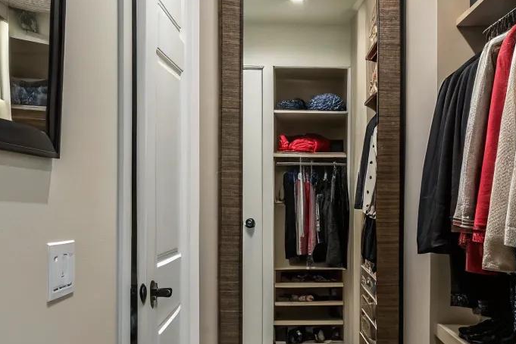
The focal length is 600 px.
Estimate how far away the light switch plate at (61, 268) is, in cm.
114.9
